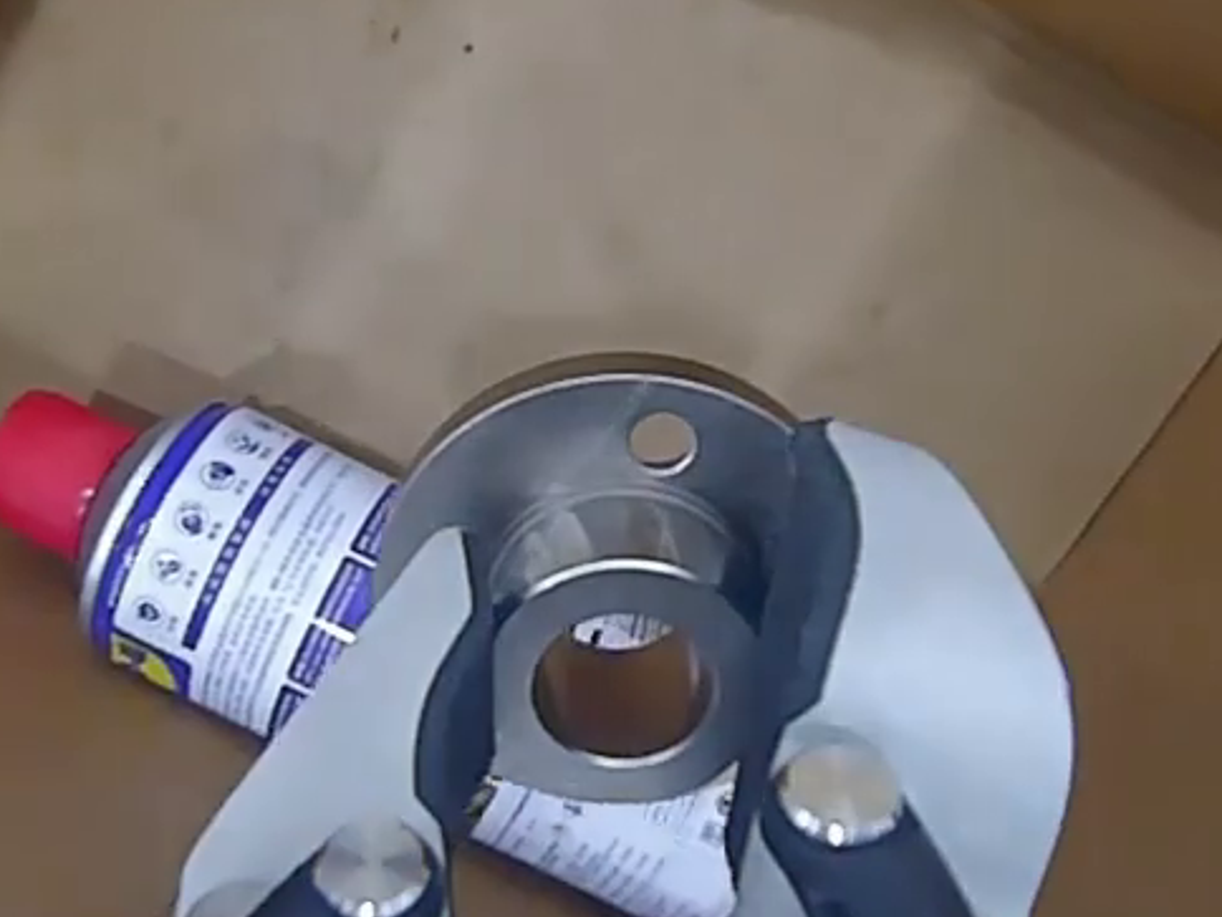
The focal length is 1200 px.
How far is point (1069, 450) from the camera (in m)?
0.282
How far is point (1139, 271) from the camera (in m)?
0.270
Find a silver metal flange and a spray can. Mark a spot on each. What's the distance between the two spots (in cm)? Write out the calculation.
Silver metal flange: at (609, 496), depth ≈ 12.3 cm
Spray can: at (215, 531), depth ≈ 24.1 cm
Difference in the image plane ≈ 7.7 cm
Depth difference = 24.1 - 12.3 = 11.8 cm
Straight-line distance = √(difference in the image plane² + depth difference²) = √(7.7² + 11.8²) = 14.1 cm
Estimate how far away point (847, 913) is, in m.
0.081
